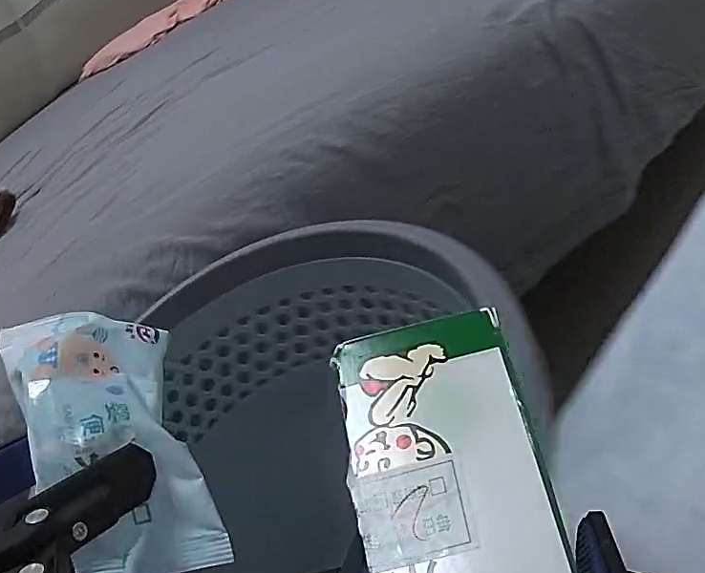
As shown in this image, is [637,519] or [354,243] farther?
[354,243]

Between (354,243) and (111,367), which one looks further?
(354,243)

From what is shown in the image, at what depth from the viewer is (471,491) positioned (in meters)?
0.10

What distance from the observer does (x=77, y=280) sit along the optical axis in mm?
420

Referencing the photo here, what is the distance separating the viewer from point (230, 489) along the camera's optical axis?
38.3 cm

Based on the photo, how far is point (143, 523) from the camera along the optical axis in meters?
0.17

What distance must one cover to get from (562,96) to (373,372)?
541 mm

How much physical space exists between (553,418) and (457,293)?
8.0 cm

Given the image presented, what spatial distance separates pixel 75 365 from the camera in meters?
0.18

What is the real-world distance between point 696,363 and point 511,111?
0.40m

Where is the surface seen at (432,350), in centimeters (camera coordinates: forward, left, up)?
(12.1, -1.7, -1.3)

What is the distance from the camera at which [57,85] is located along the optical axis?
1980 millimetres

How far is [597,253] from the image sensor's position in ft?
2.94

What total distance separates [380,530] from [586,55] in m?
0.62

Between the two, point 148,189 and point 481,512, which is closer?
point 481,512

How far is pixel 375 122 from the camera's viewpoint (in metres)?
0.47

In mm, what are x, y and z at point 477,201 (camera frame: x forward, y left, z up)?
(533, -112, 81)
